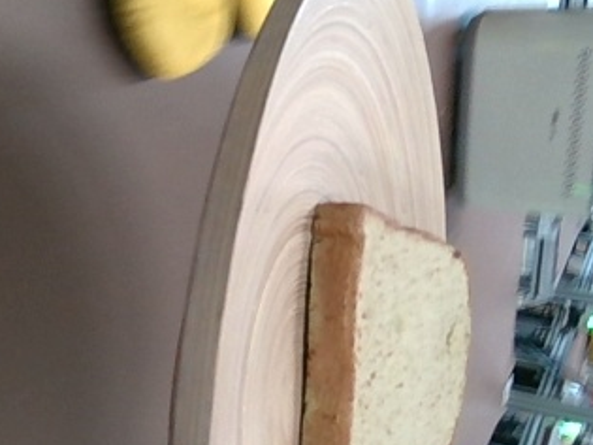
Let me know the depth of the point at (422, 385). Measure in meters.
0.308m.
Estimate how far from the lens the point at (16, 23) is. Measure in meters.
0.295m.
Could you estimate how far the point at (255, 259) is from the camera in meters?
0.209m.
